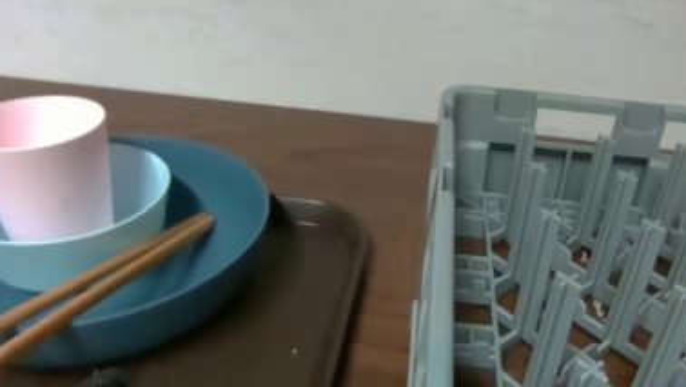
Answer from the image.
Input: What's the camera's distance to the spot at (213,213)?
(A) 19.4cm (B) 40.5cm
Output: B
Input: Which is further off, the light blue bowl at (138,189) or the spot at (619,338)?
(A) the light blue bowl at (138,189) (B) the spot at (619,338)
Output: A
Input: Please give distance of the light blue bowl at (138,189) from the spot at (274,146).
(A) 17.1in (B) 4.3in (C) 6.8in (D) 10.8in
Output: C
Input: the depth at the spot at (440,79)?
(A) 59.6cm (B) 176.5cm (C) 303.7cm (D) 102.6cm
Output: A
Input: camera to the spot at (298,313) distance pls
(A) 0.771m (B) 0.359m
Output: B
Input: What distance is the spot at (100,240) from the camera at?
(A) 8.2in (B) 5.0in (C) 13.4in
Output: C
